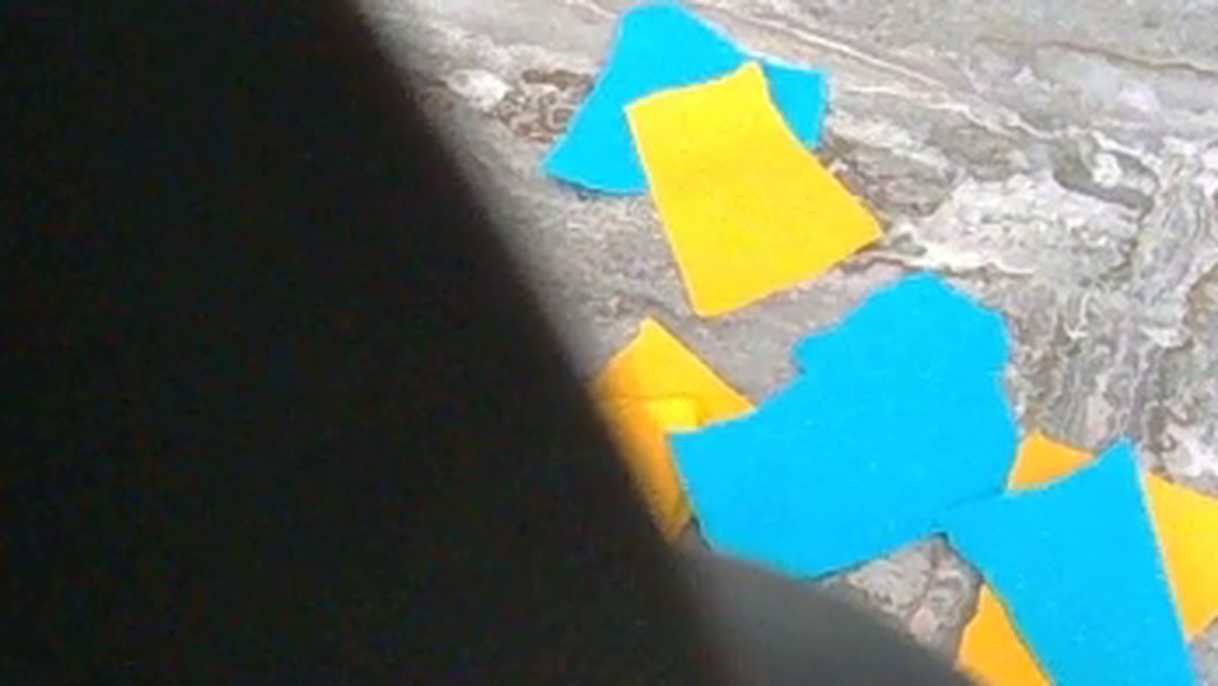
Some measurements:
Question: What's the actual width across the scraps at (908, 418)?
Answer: 0.053 meters

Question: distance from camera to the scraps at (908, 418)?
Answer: 0.314 meters

